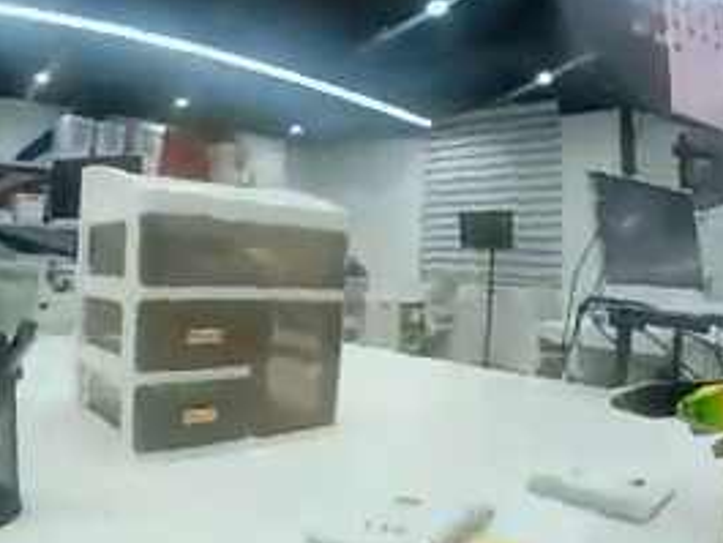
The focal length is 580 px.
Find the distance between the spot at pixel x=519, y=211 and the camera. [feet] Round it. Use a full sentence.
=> Seen from the camera, the spot at pixel x=519, y=211 lies at a depth of 17 ft.
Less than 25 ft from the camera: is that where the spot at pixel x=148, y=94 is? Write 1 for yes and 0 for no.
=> 1
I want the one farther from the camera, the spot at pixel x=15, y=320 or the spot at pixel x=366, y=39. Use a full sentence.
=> Of the two, the spot at pixel x=15, y=320 and the spot at pixel x=366, y=39, the farther is the spot at pixel x=366, y=39.
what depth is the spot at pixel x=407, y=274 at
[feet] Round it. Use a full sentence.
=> The spot at pixel x=407, y=274 lies at roughly 19 ft from the camera.
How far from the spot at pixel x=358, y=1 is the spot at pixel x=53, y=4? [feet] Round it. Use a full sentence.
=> As the crow flies, the spot at pixel x=53, y=4 to the spot at pixel x=358, y=1 is 7 ft.
